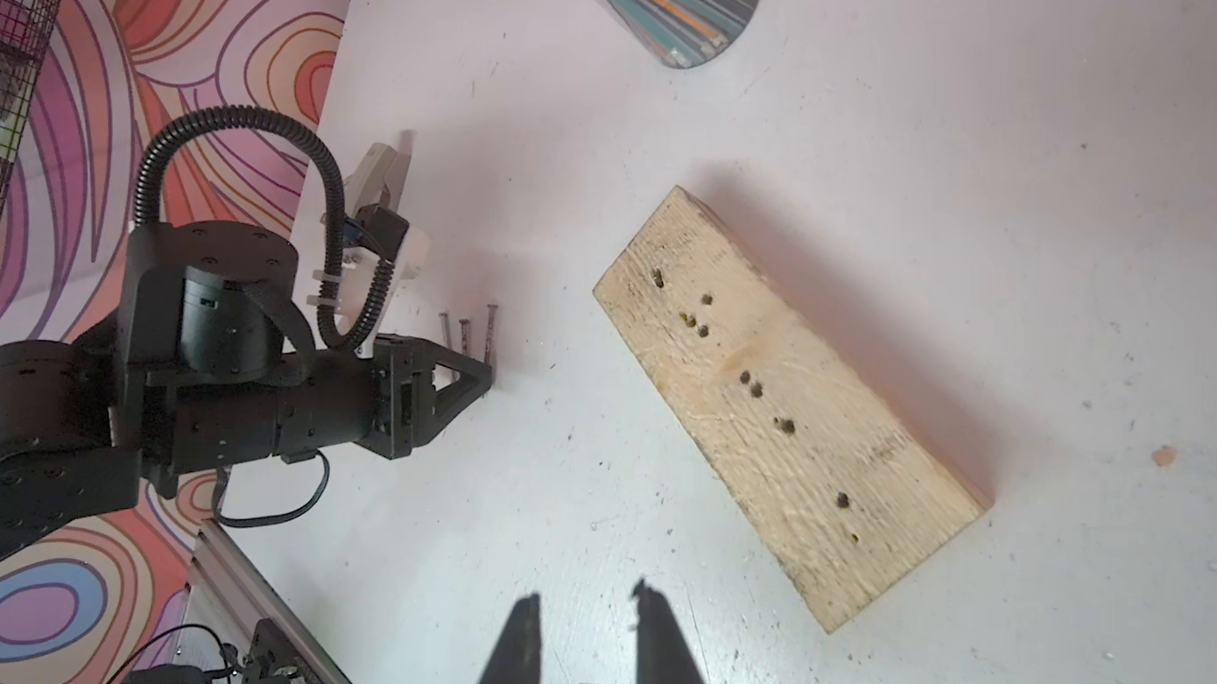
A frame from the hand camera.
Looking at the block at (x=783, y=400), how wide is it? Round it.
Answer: About 8 cm.
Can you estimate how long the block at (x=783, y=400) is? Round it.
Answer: Around 20 cm long.
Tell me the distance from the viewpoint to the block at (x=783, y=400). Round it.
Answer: Estimated at 27 cm.
